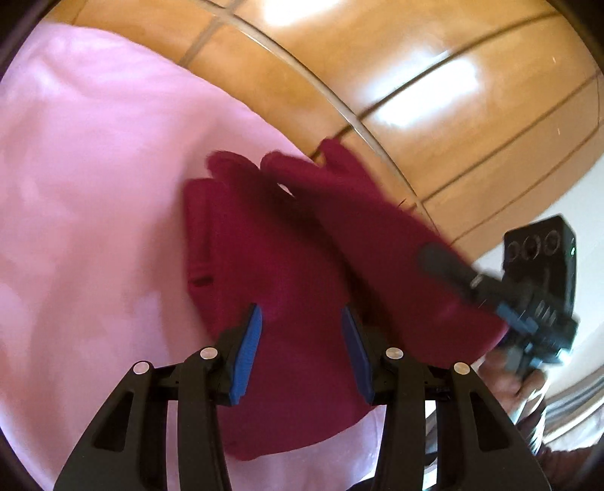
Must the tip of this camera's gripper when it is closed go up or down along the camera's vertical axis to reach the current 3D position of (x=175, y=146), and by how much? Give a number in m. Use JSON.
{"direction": "up", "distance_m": 0.133}

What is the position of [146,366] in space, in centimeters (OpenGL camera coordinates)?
(-5.8, -4.3, -6.4)

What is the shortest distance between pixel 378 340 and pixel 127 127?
0.802 feet

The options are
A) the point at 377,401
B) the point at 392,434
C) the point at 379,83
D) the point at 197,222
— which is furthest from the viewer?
the point at 379,83

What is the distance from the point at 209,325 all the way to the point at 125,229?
0.09 meters

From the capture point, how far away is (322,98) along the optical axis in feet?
1.34

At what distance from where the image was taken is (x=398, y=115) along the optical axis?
1.457 ft

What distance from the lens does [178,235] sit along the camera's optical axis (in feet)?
0.49

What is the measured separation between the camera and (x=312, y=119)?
0.45 m

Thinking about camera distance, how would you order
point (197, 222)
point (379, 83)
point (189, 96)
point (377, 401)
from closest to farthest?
point (377, 401), point (197, 222), point (189, 96), point (379, 83)

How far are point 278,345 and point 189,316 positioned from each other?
62 millimetres

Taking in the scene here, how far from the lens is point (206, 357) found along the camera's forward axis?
0.07 m

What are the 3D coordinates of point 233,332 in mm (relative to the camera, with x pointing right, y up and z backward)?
(-30, -34, -91)

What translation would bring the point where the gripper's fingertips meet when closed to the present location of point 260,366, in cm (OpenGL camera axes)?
(-2.7, -3.9, -0.5)

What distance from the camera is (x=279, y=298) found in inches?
6.46

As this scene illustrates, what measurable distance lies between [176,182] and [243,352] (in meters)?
0.15

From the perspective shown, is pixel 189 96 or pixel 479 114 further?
pixel 479 114

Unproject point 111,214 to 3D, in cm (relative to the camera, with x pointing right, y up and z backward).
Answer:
(-12.6, 2.4, -11.3)

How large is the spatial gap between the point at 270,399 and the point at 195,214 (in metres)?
0.14

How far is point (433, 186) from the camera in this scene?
62.7cm

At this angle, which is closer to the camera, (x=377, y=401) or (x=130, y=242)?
(x=377, y=401)

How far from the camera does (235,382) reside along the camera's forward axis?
0.07m

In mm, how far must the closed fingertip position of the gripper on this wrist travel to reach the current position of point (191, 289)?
74

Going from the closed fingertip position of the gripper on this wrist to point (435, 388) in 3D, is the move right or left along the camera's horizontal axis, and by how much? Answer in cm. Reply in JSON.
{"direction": "right", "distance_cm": 4.7}

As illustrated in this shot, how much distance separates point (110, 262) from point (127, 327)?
0.131 ft

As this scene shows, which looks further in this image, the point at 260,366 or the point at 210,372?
the point at 260,366

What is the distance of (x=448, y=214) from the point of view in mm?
731
